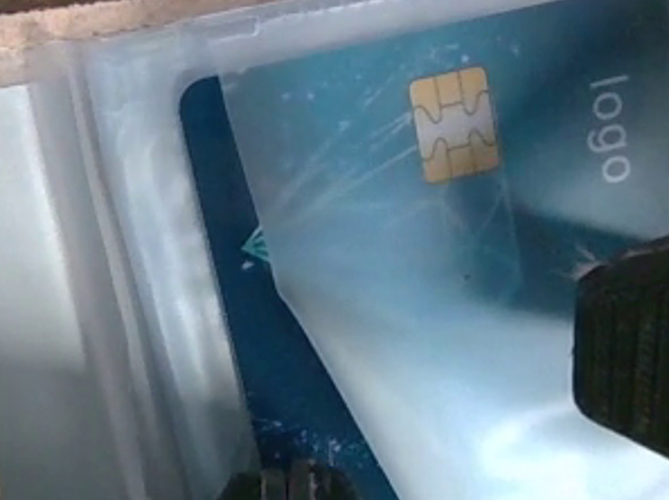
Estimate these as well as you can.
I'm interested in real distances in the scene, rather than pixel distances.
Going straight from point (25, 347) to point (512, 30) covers 5.8 centimeters.
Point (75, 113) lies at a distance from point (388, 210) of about 3.3 centimeters.
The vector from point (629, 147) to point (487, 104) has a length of 1.7 centimeters.
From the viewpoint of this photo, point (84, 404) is 8.4 centimeters away.
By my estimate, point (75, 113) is 8.2 centimeters from the camera.
